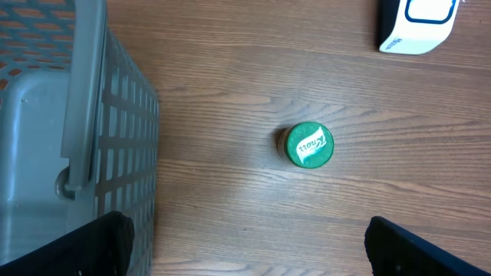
Prompt: In the gripper's own coordinates, how far up or down is the basket at (79, 100) from its approach axis?
Response: Up by 0.03 meters.

Prompt: Work out how far left or right the basket at (79, 100) is from the claw.
Response: Left by 0.10 meters.

Prompt: Still short of the basket at (79, 100) after the jaws advance 0.03 meters straight ahead? (Y/N)
Response: Y.

